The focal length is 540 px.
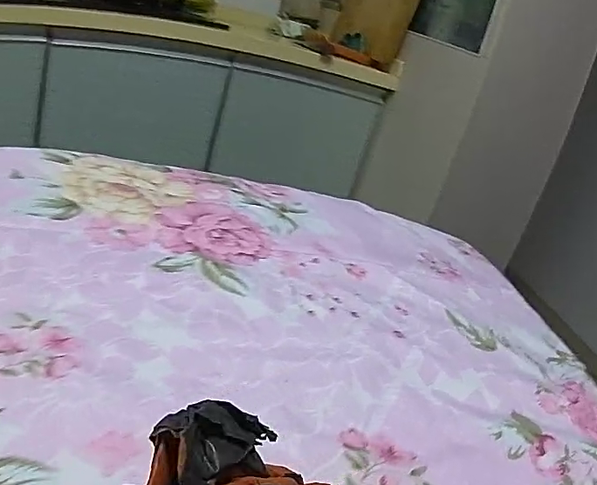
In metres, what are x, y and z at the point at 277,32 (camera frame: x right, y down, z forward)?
(-0.035, -0.623, 1.509)

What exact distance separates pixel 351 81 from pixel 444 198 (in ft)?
1.084

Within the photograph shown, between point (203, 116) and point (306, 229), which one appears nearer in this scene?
point (306, 229)

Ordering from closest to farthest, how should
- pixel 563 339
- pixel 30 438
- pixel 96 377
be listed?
pixel 30 438, pixel 96 377, pixel 563 339

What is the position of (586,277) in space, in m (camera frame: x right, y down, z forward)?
(1.297, 0.078, 2.169)

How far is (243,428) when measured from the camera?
0.118 m

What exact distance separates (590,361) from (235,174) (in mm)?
1792

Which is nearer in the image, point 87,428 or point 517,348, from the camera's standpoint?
point 87,428

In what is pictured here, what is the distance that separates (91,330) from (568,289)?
241.9 centimetres

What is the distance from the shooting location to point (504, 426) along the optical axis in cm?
27.6

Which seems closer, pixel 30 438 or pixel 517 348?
pixel 30 438

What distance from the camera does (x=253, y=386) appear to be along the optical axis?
0.239m

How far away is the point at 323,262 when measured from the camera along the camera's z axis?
371mm

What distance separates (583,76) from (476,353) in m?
1.020

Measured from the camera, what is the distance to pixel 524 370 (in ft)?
1.124

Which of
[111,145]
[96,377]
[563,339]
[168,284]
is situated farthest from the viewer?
[563,339]

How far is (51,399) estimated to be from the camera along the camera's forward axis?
0.619 feet

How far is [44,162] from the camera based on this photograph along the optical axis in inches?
14.51

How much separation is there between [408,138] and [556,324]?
5.120ft

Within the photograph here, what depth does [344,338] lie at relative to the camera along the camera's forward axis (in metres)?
0.300

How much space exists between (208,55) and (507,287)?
0.774m

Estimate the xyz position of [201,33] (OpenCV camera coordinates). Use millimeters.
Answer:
(-170, -422, 1005)

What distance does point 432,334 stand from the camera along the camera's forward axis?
337 millimetres
